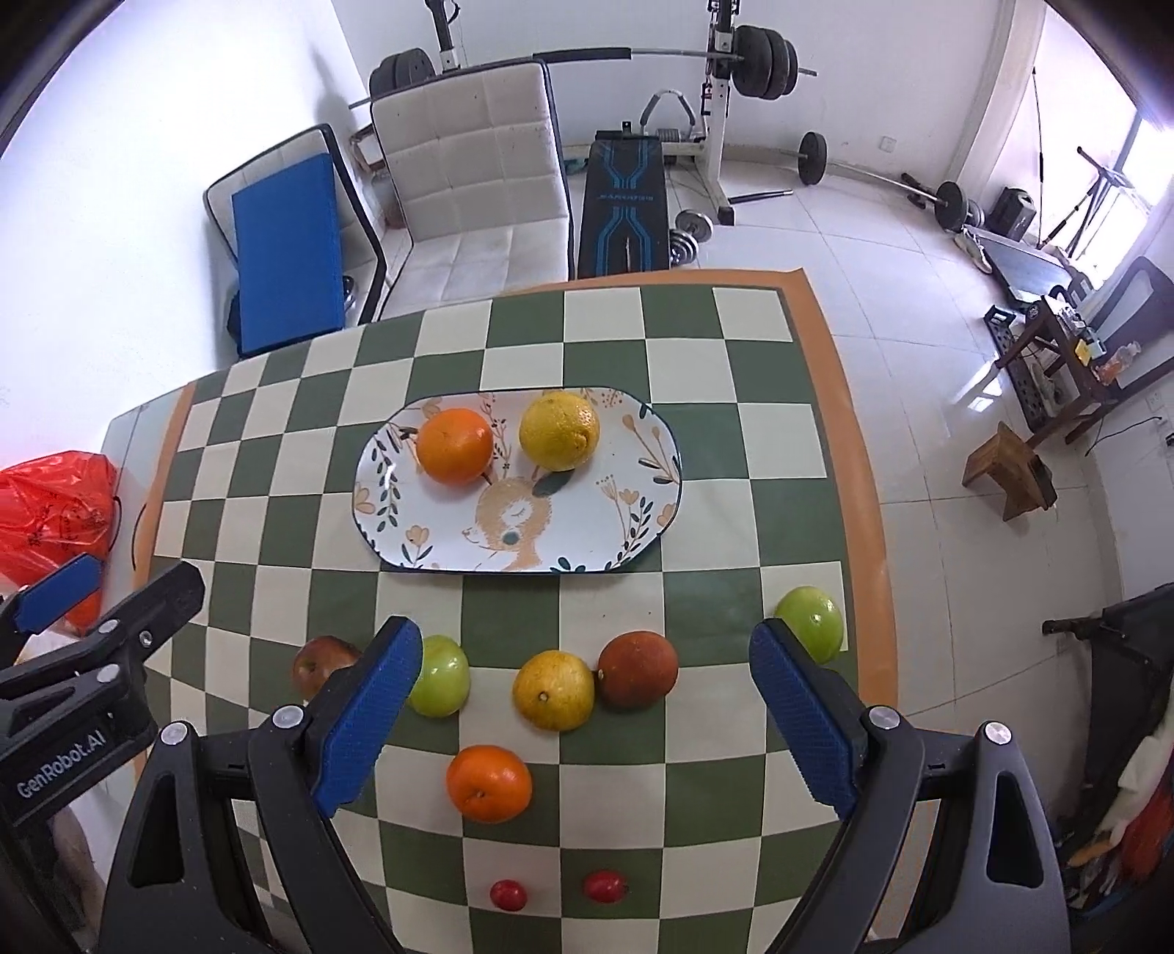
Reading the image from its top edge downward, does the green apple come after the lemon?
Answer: Yes.
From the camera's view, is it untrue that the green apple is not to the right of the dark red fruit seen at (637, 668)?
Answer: No.
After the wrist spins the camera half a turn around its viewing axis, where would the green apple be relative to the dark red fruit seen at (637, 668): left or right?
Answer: Right.
